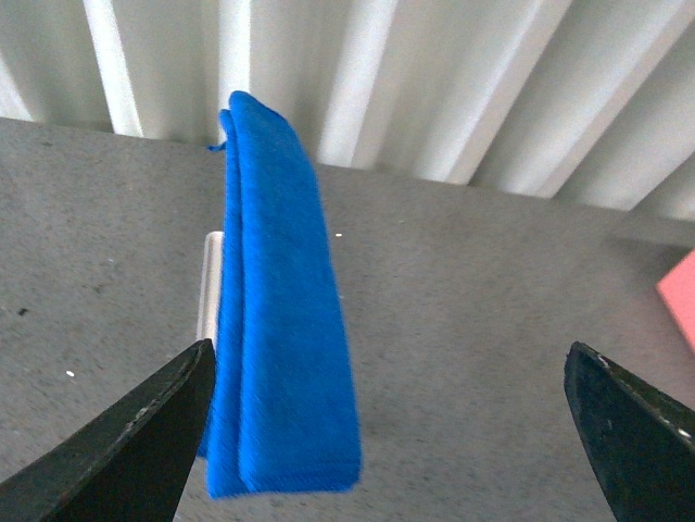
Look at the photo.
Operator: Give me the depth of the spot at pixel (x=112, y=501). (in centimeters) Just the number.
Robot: 6.4
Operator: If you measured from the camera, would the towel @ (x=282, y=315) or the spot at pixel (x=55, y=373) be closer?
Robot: towel @ (x=282, y=315)
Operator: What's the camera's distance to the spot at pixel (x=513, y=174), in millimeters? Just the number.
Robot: 688
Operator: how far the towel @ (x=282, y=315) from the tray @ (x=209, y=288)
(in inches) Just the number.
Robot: 7.8
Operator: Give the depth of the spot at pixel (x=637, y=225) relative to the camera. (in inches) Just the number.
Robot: 28.7
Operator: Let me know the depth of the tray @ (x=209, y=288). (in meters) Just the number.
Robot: 0.452
